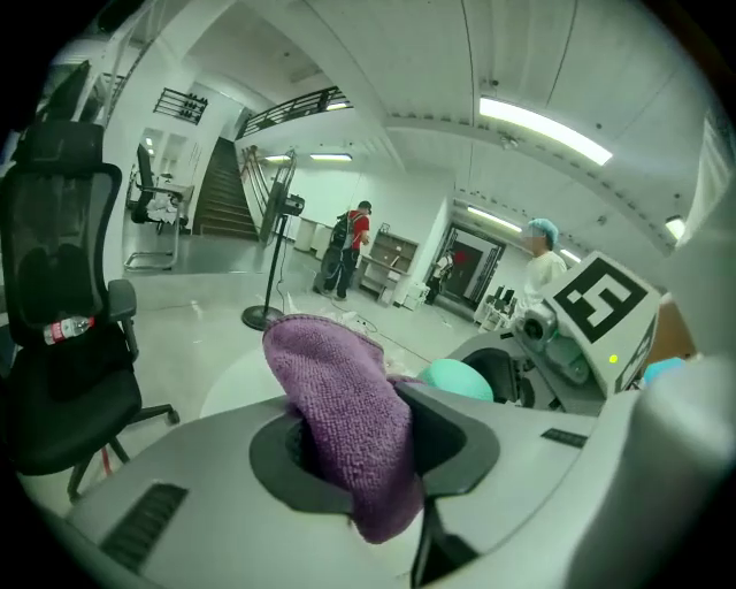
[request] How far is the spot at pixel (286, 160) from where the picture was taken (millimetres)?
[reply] 3476 mm
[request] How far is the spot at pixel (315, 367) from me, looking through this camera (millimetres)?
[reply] 74 mm
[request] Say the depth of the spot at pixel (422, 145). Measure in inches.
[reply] 90.5 in
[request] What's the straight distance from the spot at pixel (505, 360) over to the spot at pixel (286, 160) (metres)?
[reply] 5.370 m
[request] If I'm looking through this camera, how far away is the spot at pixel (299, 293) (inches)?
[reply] 91.7 in
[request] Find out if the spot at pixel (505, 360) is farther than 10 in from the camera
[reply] no
